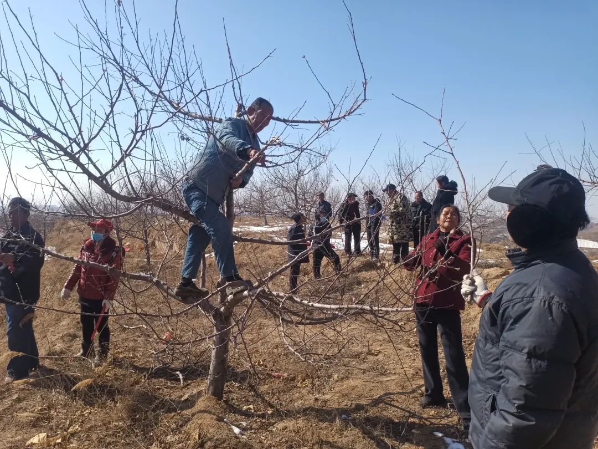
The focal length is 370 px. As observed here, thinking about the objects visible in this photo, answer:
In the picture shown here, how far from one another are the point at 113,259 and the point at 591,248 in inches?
825

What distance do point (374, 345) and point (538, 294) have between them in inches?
165

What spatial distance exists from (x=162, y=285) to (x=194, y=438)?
1.23m

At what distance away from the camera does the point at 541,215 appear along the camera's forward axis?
133 cm

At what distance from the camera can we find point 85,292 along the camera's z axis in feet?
13.6

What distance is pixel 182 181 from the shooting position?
9.40ft

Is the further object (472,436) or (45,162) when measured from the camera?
(45,162)

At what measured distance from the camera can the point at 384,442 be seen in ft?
9.60

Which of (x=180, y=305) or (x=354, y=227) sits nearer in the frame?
(x=180, y=305)

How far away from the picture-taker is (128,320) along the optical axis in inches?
222

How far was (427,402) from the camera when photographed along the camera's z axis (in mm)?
3350

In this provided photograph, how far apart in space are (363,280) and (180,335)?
5.66 meters

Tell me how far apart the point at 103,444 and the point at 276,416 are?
4.70 feet

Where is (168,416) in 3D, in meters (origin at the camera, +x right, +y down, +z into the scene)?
(-1.18, 1.73, 3.30)

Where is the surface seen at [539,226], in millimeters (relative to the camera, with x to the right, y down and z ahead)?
(876, 7, 1337)

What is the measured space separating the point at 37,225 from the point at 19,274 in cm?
215

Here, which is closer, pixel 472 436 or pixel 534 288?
pixel 534 288

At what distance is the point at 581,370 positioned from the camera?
1.27 metres

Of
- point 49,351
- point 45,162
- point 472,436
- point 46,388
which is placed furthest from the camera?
point 49,351

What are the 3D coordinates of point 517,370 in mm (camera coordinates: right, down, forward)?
(741, 494, 1239)

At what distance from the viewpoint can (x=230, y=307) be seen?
303 cm

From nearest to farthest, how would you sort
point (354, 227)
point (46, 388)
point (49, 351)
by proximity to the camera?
1. point (46, 388)
2. point (49, 351)
3. point (354, 227)

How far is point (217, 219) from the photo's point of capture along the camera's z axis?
2.52 m
